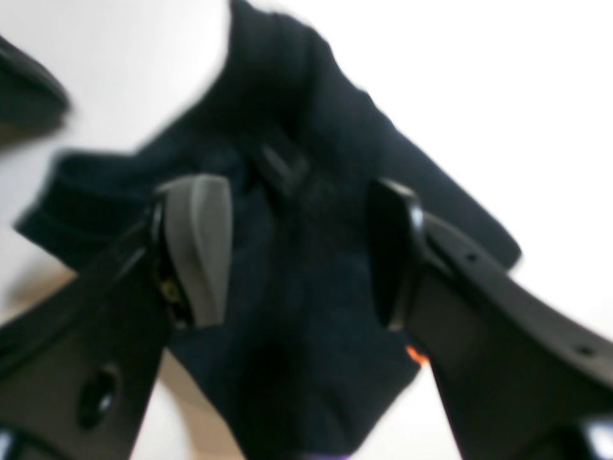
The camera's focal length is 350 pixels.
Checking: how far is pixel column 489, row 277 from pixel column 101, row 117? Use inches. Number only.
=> 9.0
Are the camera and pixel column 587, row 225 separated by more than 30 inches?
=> No.
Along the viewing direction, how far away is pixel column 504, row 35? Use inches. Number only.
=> 11.9
